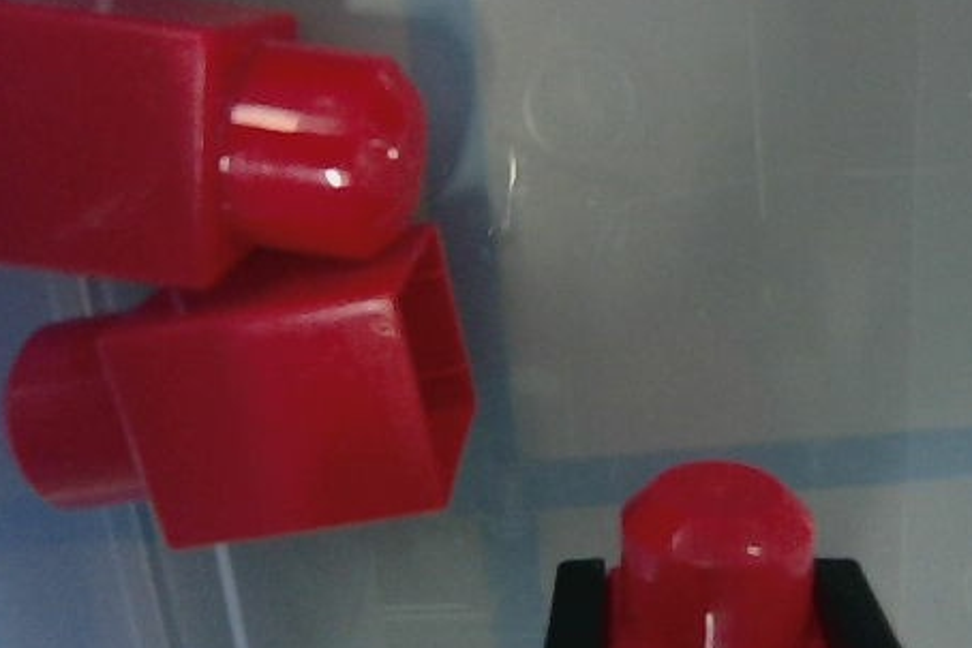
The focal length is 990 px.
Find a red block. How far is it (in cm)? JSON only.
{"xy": [294, 398], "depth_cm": 12.0}
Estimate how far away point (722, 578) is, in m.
0.124
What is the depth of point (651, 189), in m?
0.154
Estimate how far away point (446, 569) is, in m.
0.173
